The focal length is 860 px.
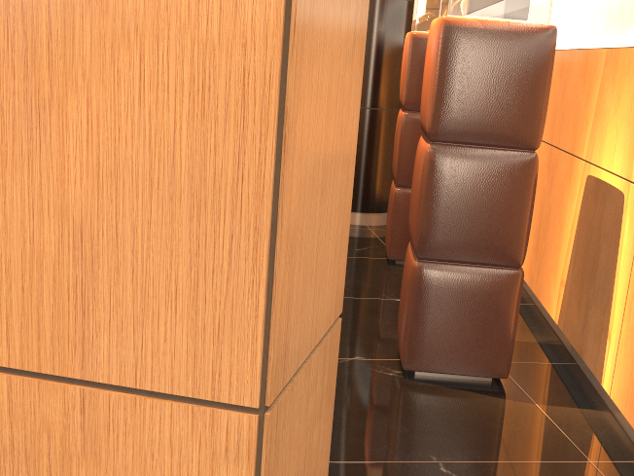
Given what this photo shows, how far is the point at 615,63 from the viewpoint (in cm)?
372

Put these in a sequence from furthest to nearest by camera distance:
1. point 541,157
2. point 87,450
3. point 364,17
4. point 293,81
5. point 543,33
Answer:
1. point 541,157
2. point 543,33
3. point 364,17
4. point 87,450
5. point 293,81

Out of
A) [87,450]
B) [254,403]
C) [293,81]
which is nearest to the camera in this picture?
[293,81]

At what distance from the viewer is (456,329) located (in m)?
3.59

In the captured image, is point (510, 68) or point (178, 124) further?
point (510, 68)

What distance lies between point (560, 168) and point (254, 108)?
3.88 m

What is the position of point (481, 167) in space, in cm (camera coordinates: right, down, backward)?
(66, -28, -346)

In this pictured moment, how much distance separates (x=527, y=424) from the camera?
3.27 meters

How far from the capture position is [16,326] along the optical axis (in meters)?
0.98

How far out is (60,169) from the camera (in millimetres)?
934

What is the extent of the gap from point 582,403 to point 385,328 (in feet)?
3.72

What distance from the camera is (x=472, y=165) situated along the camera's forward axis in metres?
3.46

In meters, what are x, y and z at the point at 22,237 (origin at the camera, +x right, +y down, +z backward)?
(-0.32, 0.00, -0.96)

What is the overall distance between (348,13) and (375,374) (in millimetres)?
2750

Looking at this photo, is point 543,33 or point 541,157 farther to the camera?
point 541,157

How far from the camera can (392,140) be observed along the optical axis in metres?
6.93

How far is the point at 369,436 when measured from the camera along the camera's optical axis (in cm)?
307

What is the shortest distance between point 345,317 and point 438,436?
56.0 inches

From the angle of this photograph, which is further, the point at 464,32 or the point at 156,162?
the point at 464,32

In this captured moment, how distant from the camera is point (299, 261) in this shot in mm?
992

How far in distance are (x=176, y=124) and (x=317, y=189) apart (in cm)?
21

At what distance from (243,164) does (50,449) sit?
41 centimetres

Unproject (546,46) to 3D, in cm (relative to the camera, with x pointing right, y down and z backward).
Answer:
(89, -74, -336)
